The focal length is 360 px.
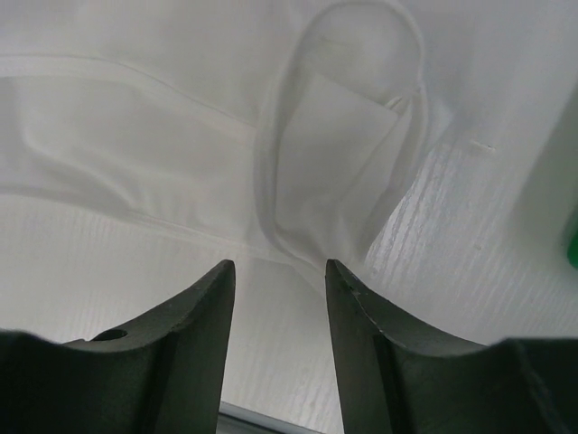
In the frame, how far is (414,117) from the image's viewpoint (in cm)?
15.6

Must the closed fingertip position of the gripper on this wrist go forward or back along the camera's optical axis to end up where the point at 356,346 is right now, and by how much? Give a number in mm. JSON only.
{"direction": "back", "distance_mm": 56}

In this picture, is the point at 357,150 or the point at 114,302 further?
the point at 114,302

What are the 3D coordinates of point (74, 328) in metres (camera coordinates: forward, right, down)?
(0.198, -0.121, 0.061)

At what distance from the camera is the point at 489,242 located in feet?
0.547

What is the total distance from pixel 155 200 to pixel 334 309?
10.2 cm

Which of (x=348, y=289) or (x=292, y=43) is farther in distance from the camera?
(x=292, y=43)

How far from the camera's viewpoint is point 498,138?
155 mm

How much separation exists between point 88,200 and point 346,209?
128 mm

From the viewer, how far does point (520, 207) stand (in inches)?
6.36

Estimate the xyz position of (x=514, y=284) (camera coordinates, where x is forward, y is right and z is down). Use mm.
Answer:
(171, 110, 31)

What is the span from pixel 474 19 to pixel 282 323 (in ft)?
0.538

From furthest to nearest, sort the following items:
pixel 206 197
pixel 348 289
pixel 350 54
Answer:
pixel 206 197, pixel 350 54, pixel 348 289

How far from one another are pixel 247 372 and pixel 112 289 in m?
0.086

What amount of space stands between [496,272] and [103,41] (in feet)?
0.698

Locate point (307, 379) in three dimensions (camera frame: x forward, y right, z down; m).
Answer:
(0.194, 0.010, 0.087)

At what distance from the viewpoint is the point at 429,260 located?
0.171 m

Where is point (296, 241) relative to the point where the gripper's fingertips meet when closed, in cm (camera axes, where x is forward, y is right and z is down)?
(2.5, 0.7, -0.9)

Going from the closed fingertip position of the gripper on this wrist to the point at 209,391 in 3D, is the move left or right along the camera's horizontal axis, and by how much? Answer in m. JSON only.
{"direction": "left", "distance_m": 0.019}

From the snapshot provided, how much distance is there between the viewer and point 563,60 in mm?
146

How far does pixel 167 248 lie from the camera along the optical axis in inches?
7.10

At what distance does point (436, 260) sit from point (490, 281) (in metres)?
0.029

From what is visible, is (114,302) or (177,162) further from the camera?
(114,302)

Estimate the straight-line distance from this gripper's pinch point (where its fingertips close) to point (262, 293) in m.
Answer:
0.039

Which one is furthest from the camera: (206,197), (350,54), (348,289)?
(206,197)

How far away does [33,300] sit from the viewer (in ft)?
0.640

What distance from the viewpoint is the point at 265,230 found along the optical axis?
0.570 ft
